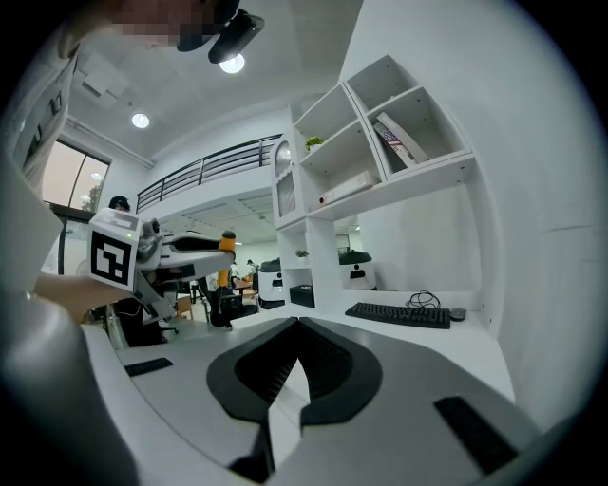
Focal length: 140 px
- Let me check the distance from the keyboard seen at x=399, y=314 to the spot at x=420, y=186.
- Roughly 0.49 meters.
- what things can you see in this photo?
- there's a white desk with shelves, a black keyboard and mouse, some books, a small green plant, a black and white square marker, a railing and ceiling lights.
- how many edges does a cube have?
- a cube has twelve edges.
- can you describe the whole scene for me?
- it's a wide, fisheye view of a bright indoor space with white walls and a white desk and shelf unit. a gripper is in the foreground, and someone is close by on the left with a device carrying a black and white marker. further back there's an upper level with a dark railing and what looks like a busy work area.
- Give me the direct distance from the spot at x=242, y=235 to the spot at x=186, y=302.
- Roughly 2.61 meters.
